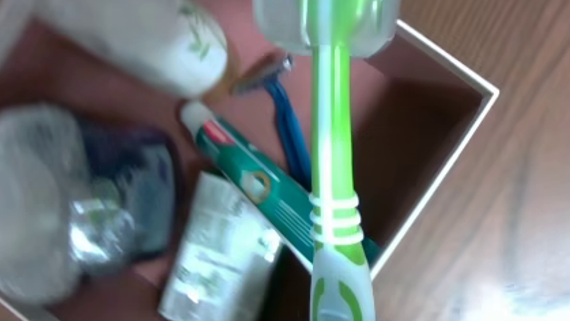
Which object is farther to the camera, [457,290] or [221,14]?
[221,14]

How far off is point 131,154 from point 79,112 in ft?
0.310

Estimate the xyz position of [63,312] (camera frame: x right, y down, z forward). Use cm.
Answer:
(-10.1, 7.0, 20.8)

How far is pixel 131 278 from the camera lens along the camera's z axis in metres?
0.275

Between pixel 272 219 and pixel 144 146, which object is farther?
pixel 144 146

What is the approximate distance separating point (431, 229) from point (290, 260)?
0.087 meters

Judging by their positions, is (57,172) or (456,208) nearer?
(57,172)

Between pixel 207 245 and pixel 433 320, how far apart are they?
13.9 cm

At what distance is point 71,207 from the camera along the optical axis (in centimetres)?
18.0

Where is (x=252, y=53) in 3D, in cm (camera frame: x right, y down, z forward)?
(-1.9, -6.4, 27.8)

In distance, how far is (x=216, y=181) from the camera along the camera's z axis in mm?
251

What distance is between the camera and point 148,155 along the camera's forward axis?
9.61 inches

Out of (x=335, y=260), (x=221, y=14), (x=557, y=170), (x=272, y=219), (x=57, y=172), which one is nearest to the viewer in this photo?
(x=335, y=260)

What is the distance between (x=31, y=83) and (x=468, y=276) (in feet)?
0.985

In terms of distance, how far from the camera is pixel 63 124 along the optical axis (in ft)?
0.624

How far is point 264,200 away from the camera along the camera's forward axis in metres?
0.222

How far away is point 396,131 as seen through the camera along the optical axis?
257 millimetres

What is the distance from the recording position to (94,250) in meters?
0.197

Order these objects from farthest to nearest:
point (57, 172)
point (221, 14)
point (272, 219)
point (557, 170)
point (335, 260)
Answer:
point (221, 14)
point (557, 170)
point (272, 219)
point (57, 172)
point (335, 260)

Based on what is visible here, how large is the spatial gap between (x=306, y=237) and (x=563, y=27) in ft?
0.631

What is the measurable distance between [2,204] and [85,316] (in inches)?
3.00

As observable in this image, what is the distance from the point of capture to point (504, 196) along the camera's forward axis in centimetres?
24.5

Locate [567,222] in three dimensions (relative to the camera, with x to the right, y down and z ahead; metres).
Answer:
(0.164, 0.035, 0.237)
